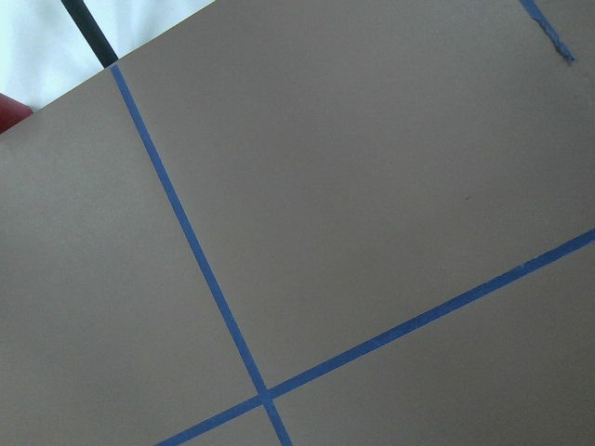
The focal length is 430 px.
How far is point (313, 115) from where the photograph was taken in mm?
438

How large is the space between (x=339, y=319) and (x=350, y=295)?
25 millimetres

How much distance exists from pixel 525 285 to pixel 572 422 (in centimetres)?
11.9

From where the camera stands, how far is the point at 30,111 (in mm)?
618

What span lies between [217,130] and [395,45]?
0.20 metres

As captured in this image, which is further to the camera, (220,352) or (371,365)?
(220,352)

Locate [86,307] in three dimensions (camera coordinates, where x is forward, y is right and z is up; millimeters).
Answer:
(462, -225, -87)

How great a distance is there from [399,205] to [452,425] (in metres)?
0.20

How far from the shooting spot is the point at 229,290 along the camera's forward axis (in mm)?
434

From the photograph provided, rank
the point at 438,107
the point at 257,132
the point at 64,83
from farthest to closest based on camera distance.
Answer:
1. the point at 64,83
2. the point at 257,132
3. the point at 438,107

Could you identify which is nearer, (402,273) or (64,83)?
(402,273)

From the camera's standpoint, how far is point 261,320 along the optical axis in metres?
0.42

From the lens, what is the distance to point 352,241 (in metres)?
0.42

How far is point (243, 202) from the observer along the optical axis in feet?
1.45

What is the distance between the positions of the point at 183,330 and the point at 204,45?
0.30 meters

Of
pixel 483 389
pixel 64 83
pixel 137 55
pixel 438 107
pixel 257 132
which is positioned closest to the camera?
pixel 483 389

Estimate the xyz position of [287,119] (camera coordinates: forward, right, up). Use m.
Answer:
(0.443, -0.010, 0.109)

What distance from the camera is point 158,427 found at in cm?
43.2

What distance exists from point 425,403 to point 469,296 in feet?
0.34

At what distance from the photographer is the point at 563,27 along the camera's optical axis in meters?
0.40

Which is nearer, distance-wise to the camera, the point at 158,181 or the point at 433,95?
the point at 433,95

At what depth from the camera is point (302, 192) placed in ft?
1.42

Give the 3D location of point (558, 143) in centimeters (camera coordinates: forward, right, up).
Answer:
(39.2, 23.6, 7.5)
